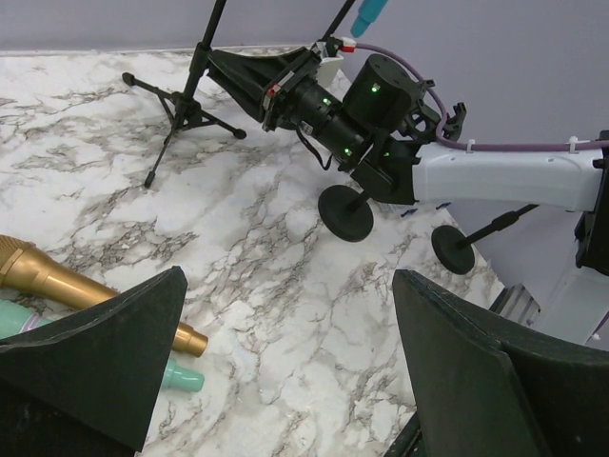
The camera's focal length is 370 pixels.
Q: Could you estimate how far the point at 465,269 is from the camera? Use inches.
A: Approx. 29.4 in.
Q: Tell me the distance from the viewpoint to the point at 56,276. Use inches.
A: Approx. 14.1 in.
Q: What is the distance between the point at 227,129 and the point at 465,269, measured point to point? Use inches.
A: Approx. 20.8 in.
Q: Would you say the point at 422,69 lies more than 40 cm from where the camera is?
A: Yes.
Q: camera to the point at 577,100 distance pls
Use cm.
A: Approx. 64.8 cm.
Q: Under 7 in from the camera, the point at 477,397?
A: Yes.
